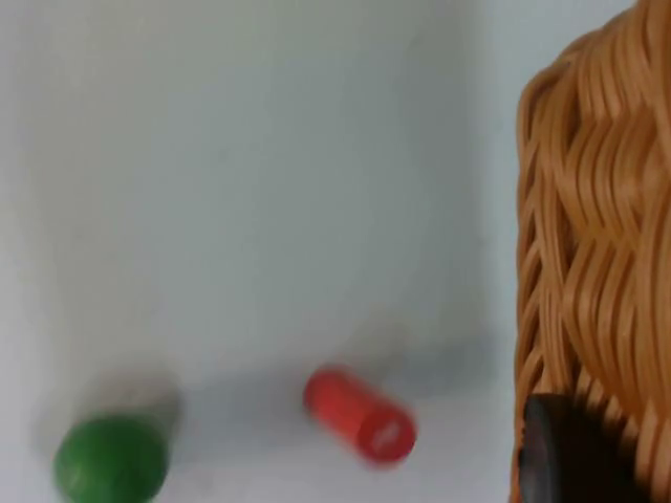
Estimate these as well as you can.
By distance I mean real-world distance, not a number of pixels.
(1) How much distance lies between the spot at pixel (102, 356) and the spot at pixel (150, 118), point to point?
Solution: 0.105m.
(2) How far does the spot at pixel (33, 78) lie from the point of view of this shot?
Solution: 0.263m.
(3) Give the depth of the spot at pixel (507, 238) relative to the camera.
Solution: 0.357m.
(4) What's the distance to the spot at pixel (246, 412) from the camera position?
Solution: 0.307m.
